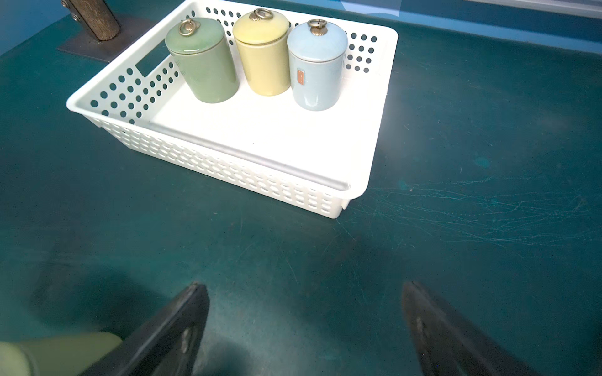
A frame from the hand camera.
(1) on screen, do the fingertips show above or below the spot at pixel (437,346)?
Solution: above
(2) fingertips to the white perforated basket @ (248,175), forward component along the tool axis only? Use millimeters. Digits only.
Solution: 151
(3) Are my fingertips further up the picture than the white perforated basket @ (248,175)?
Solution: no
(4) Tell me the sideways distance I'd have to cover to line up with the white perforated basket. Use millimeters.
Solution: 61 left
